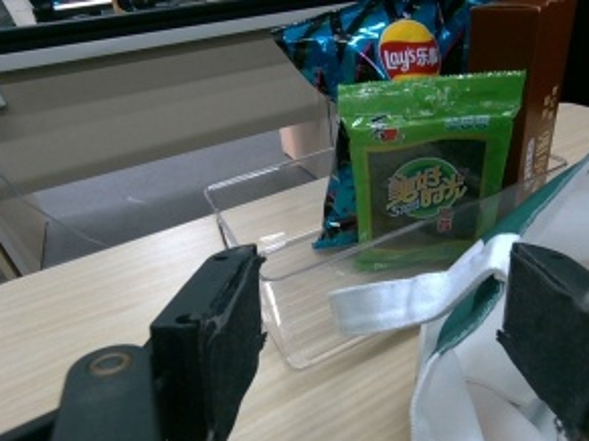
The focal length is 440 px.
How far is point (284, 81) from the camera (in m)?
1.59
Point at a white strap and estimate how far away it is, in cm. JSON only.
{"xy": [383, 306], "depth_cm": 21.1}
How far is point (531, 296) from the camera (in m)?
0.09
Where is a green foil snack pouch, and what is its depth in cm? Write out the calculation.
Pixel: (430, 126)
Edges: (429, 77), (444, 259)
Apparent size = sqrt((444 - 429)^2 + (259 - 77)^2) = 183 px
Actual size: about 12.2 cm
Depth = focal length * actual size / apparent size = 440 * 12.2 / 183 = 29.3 cm
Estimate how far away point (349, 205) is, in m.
0.37
